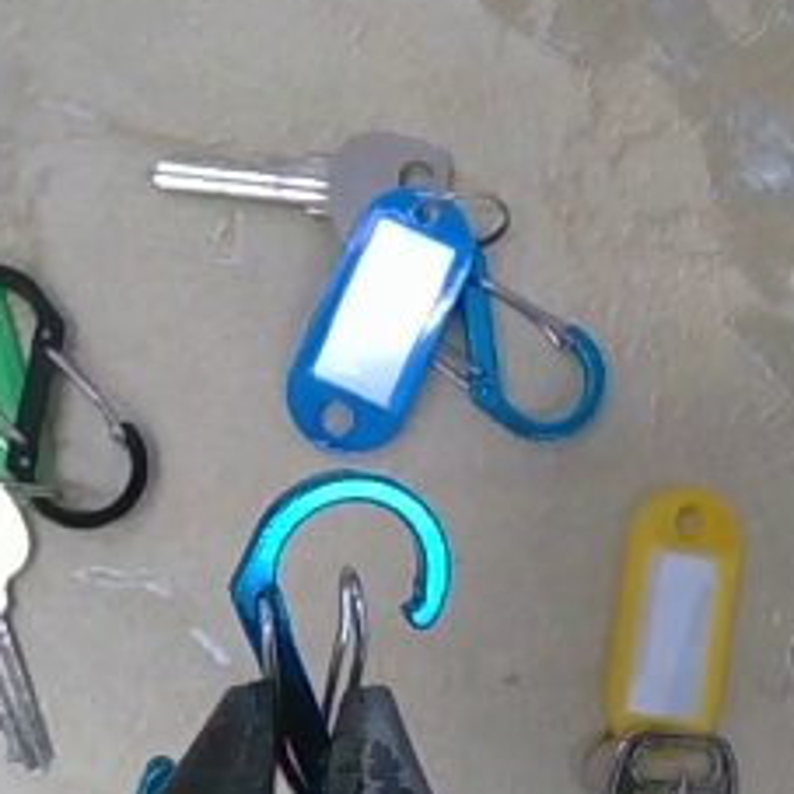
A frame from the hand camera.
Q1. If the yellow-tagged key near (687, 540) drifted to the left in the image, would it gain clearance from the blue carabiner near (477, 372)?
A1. no

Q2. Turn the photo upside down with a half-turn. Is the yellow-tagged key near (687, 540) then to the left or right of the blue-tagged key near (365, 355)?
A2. left

